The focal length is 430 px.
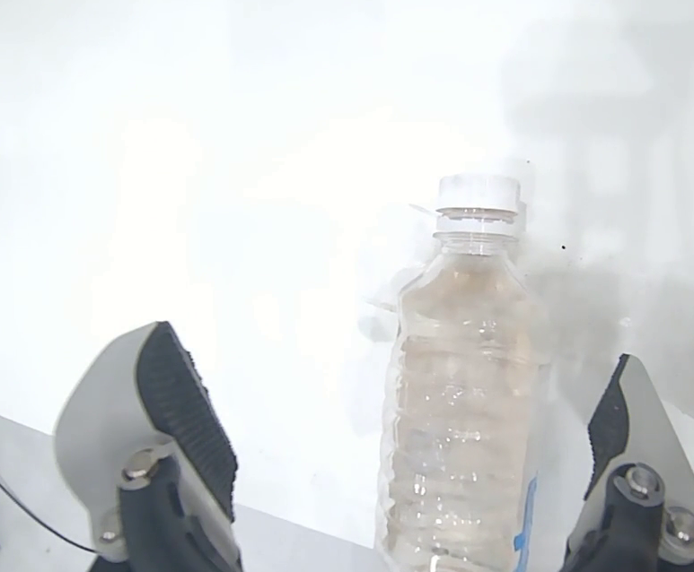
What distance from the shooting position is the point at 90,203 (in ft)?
0.812

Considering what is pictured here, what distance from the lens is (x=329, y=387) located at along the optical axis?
0.217m

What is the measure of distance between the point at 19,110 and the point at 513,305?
10.97 inches

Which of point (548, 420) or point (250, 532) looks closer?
point (548, 420)

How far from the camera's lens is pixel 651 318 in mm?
170

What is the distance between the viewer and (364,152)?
20.2 cm

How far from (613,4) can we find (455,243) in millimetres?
118

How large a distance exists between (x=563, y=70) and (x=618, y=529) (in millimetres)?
175

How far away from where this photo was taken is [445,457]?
0.479 feet

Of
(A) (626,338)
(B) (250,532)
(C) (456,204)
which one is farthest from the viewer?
(B) (250,532)

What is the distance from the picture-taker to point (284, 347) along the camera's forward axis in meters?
0.222

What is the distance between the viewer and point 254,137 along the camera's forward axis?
0.710 feet

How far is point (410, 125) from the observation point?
195 mm

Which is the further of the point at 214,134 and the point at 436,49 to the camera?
the point at 214,134

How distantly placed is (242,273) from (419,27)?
0.138 metres

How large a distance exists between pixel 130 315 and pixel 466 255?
188 mm

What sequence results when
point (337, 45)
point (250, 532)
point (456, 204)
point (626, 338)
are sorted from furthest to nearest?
point (250, 532) > point (337, 45) > point (626, 338) > point (456, 204)

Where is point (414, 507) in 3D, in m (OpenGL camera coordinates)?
(0.024, -0.082, -0.149)

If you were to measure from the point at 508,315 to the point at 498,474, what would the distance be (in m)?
0.058

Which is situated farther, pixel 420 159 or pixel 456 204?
pixel 420 159

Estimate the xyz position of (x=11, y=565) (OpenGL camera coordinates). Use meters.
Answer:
(-0.974, -0.795, -1.192)

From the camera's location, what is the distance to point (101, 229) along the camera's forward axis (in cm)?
24.7

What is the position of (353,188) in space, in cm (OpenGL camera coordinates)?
(0.3, 4.4, -20.4)
